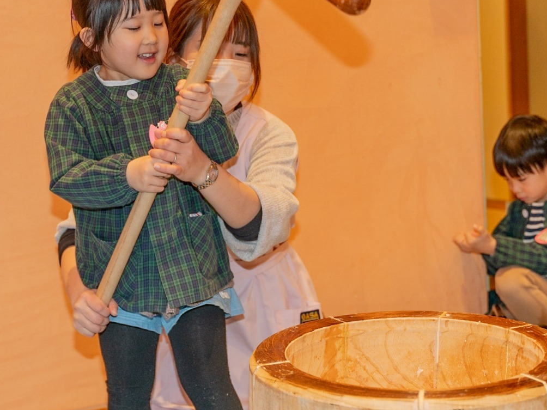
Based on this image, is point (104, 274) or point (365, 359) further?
point (104, 274)

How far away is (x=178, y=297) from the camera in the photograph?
5.55 ft

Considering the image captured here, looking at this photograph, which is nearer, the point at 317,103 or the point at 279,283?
the point at 279,283

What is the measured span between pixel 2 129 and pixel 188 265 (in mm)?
766

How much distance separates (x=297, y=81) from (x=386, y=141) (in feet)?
1.14

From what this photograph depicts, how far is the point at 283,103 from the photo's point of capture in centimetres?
261

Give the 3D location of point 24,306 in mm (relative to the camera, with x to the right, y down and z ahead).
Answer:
(-593, 242, 2307)

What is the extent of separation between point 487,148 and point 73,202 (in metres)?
3.35

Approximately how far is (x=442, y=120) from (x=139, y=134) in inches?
55.4

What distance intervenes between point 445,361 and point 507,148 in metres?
1.61

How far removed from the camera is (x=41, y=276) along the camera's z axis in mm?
2325

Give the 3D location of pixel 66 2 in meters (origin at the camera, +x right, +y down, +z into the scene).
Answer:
(-0.49, -0.48, 2.29)

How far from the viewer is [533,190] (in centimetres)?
286

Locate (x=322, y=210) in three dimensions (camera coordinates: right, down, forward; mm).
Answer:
(135, 15, 2703)

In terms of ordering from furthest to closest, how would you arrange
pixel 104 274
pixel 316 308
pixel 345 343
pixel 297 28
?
pixel 297 28, pixel 316 308, pixel 104 274, pixel 345 343

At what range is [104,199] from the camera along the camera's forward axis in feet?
5.25

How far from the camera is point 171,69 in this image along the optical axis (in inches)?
70.4

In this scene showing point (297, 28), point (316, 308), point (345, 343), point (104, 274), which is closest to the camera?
point (345, 343)

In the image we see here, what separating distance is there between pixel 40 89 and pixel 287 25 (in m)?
0.69

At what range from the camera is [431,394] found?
1.02 metres

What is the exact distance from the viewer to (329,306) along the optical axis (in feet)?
8.99

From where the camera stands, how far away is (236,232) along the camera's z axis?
1.80 m

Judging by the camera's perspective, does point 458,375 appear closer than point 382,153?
Yes
